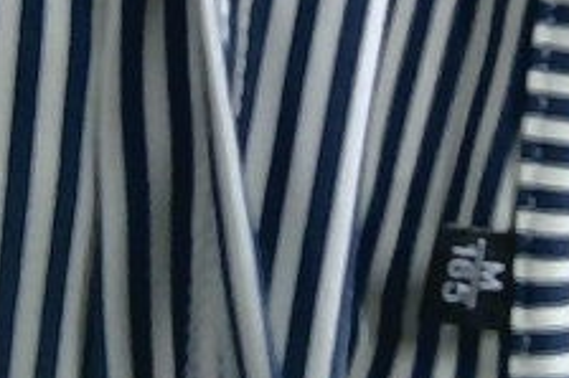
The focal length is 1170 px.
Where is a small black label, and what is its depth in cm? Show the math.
Pixel: (471, 275)
Edges: (465, 326), (479, 228)
Apparent size = sqrt((479 - 465)^2 + (326 - 228)^2) = 99 px
Actual size: about 1.4 cm
Depth = focal length * actual size / apparent size = 1170 * 1.4 / 99 = 16.5 cm
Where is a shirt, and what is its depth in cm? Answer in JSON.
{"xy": [82, 31], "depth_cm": 14.7}
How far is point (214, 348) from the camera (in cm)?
14.9
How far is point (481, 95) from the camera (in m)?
0.167
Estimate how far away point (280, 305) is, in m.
0.152
